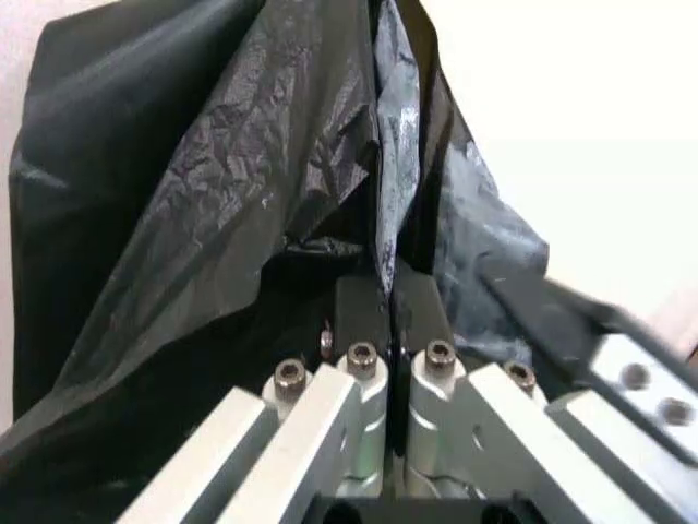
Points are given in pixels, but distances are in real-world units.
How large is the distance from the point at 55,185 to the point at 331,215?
0.122 metres

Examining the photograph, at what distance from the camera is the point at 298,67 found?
14.2cm

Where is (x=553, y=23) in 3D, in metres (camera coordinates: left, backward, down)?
(-0.188, -0.321, -0.165)

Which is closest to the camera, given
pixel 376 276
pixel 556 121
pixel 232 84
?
pixel 376 276

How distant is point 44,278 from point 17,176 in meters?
0.036

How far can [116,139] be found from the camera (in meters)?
0.157

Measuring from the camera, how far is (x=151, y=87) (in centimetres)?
15.8

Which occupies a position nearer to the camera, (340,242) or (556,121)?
(340,242)

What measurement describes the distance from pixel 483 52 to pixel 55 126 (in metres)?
0.296

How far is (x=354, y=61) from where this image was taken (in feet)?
0.415

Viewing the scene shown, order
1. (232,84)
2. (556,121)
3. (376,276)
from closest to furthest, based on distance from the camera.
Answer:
(376,276), (232,84), (556,121)

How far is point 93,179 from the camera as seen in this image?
0.157 meters

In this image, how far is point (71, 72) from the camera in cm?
14.7

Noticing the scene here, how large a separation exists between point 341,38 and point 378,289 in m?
0.072

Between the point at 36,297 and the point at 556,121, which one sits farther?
the point at 556,121

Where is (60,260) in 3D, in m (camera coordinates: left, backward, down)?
(0.131, -0.160, -0.001)

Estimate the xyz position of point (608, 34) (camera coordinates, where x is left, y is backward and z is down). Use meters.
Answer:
(-0.268, -0.362, -0.177)

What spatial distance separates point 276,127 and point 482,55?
229 mm

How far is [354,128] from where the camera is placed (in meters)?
0.124

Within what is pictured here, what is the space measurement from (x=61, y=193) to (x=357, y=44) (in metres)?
0.135

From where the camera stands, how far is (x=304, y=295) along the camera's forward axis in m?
0.134

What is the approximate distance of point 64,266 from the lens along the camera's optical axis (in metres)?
0.162

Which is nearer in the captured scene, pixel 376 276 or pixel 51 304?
pixel 376 276
